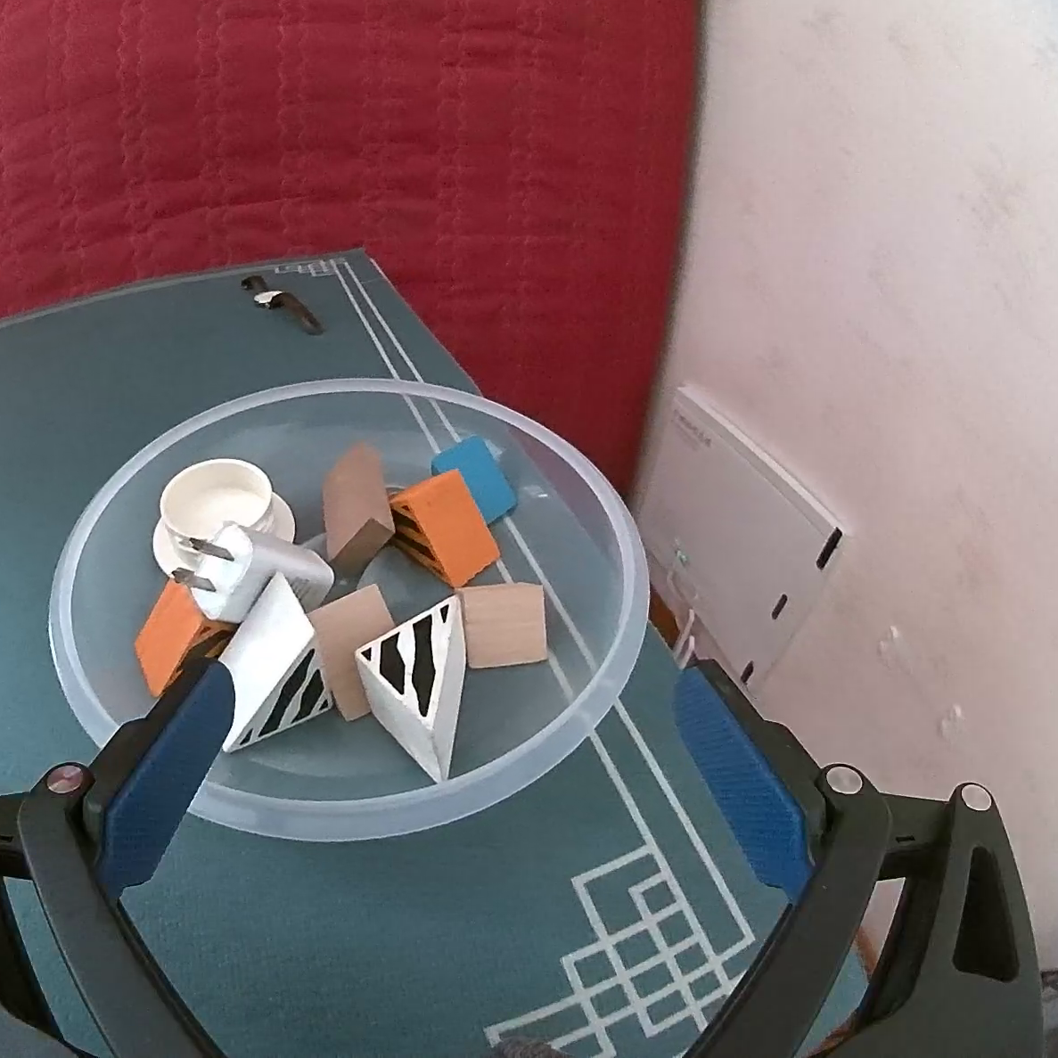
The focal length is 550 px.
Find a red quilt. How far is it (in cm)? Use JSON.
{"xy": [492, 127], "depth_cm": 58.4}
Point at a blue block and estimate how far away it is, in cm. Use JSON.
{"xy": [492, 492], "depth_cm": 25.3}
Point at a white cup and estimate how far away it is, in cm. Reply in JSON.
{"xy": [219, 492], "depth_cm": 22.8}
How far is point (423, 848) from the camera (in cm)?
14.1
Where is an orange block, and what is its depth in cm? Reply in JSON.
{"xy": [442, 532], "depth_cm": 22.1}
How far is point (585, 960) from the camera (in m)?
0.113
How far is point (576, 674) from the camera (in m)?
0.192
